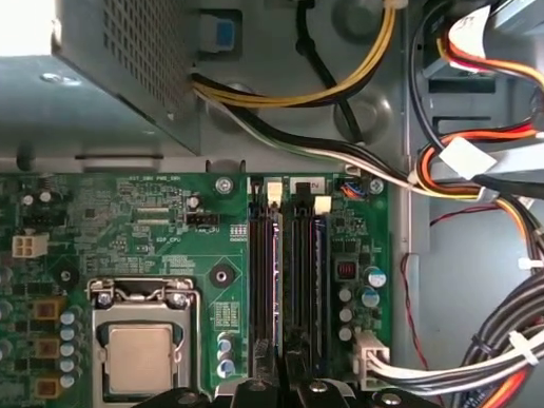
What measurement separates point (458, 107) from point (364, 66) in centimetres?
7.0

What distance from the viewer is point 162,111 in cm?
12.6

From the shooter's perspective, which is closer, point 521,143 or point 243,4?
point 521,143

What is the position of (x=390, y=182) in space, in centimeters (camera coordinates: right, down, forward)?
(5.8, -1.0, 20.7)

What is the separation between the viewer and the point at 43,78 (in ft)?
0.23

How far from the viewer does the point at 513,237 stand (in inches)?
8.67

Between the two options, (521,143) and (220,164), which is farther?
(220,164)

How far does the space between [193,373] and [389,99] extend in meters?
0.16

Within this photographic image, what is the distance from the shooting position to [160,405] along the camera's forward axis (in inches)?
3.77

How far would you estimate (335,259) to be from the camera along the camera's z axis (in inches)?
7.70

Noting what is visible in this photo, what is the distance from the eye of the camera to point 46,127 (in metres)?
0.12

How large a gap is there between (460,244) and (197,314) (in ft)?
0.45

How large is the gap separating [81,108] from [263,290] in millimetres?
124

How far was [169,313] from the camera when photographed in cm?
19.4

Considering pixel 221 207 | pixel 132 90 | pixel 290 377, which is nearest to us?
pixel 132 90

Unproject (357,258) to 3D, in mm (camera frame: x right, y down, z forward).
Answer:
(41, 26, 201)

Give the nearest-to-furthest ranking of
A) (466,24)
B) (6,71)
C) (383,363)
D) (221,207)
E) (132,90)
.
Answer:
(6,71) → (132,90) → (466,24) → (383,363) → (221,207)

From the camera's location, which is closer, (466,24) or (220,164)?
(466,24)

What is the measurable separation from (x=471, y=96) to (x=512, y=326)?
111mm

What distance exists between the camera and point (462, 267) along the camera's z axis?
21.8 cm

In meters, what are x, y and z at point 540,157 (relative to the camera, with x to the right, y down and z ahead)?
(0.072, -0.012, 0.114)

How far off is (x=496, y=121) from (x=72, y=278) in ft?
0.72

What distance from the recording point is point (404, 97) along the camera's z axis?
0.21 metres
